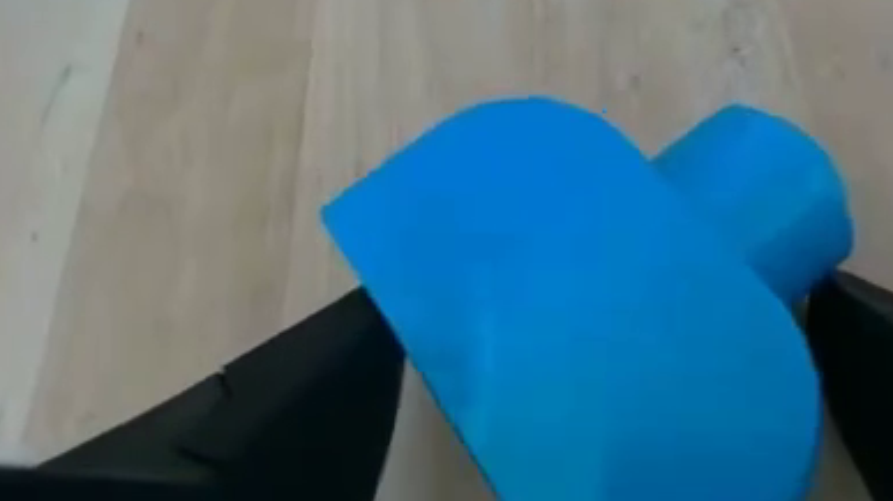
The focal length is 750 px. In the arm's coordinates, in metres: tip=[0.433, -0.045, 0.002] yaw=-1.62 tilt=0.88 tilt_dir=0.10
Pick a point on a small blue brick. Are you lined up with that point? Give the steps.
Small blue brick: pixel (587, 331)
Spot straight below the gripper: (603, 297)
Error right in the picture ≈ 0.001 m
Error up in the picture ≈ -0.015 m
Picture right, in the arm's axes = (cos(yaw), sin(yaw)) = (cos(-1.62), sin(-1.62)) = (-0.049, -0.999)
Picture up, in the arm's axes = (-sin(yaw), cos(yaw)) = (0.999, -0.049)
Move = error right × picture right + error up × picture up = 0.001 × (-0.049, -0.999) + (-0.015) × (0.999, -0.049) = (-0.015, 0.000) m
Goal = tip + move = (0.433, -0.045) + (-0.015, 0.000) = (0.418, -0.045) m
Length of the move = √((-0.015)² + 0.000²) = 0.015 m
Lined up (within 0.02 m)? 0.015 < 0.02, so yes
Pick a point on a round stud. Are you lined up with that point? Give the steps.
Round stud: pixel (771, 195)
Spot straight below the gripper: (603, 297)
Error right in the picture ≈ 0.023 m
Error up in the picture ≈ 0.004 m
Picture right, in the arm's axes = (cos(yaw), sin(yaw)) = (cos(-1.62), sin(-1.62)) = (-0.049, -0.999)
Picture up, in the arm's axes = (-sin(yaw), cos(yaw)) = (0.999, -0.049)
Move = error right × picture right + error up × picture up = 0.023 × (-0.049, -0.999) + 0.004 × (0.999, -0.049) = (0.003, -0.023) m
Goal = tip + move = (0.433, -0.045) + (0.003, -0.023) = (0.436, -0.068) m
Length of the move = √(0.003² + (-0.023)²) = 0.023 m
Lined up (within 0.02 m)? 0.023 ≥ 0.02, so no
